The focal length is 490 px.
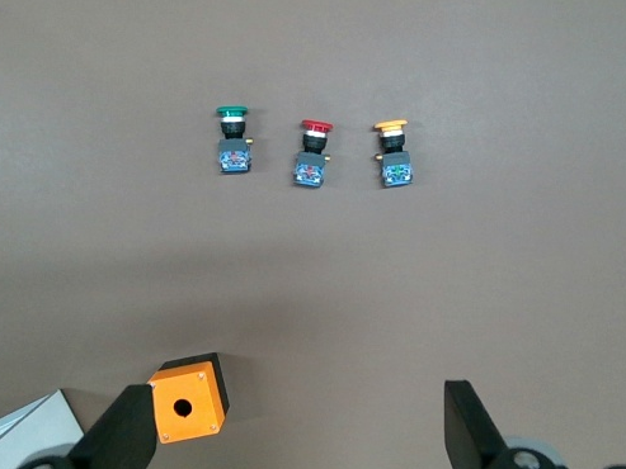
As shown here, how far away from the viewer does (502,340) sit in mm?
632

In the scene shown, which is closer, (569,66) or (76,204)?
(569,66)

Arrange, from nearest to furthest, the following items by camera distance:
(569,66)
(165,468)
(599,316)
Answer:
(569,66) < (599,316) < (165,468)

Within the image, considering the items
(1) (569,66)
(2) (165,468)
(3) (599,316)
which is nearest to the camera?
(1) (569,66)

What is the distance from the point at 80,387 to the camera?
0.659m

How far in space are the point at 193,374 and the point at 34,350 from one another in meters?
0.231

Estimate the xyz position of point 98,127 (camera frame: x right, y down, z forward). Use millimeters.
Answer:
(-265, -133, 611)

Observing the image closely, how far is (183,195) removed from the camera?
62.0cm

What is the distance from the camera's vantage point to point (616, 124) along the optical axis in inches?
23.11

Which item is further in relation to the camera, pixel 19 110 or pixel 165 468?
pixel 165 468

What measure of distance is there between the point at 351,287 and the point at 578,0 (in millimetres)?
449

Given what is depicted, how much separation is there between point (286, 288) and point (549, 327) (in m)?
0.343

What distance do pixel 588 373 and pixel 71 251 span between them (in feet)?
2.249

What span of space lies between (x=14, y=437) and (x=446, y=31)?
67.4 cm

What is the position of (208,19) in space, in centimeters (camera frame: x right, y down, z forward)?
(-12.6, -26.1, 58.8)

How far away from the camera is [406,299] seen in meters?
0.629

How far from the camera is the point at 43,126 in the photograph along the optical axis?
61.3 centimetres

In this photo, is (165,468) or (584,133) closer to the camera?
(584,133)

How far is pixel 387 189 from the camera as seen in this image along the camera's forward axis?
610 millimetres

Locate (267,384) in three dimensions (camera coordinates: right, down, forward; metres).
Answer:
(-0.059, 0.195, 0.651)

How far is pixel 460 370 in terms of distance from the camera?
25.16 inches

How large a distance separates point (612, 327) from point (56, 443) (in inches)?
27.79

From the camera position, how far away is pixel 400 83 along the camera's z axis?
0.591 metres
